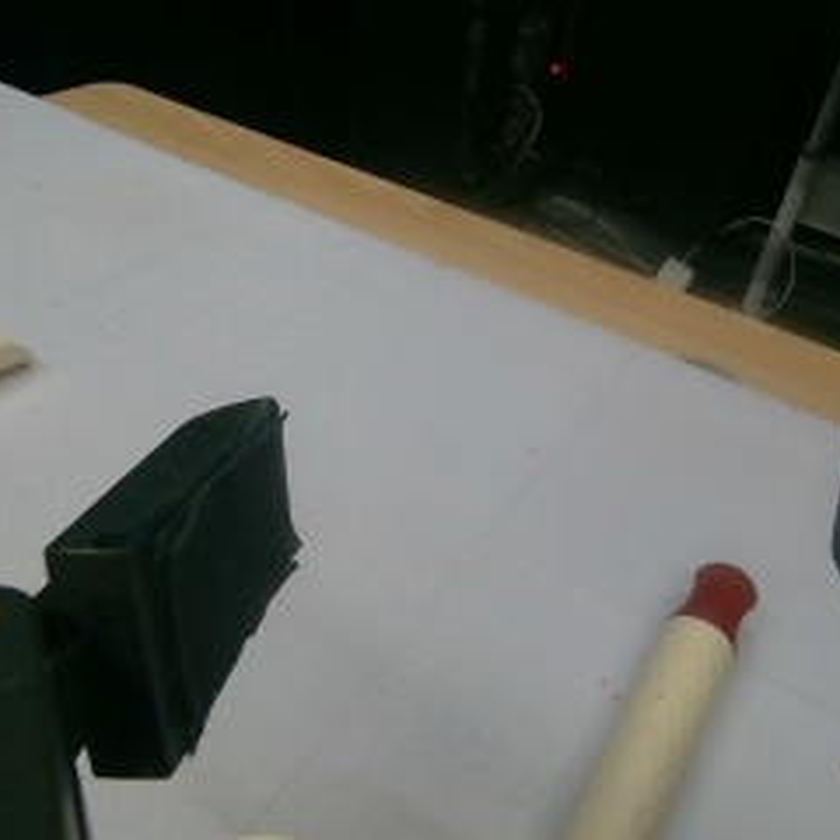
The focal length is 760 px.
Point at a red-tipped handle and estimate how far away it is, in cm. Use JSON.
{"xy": [673, 691], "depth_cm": 21.9}
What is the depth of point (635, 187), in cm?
189.4
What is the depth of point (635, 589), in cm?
27.1
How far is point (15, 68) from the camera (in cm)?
119.2
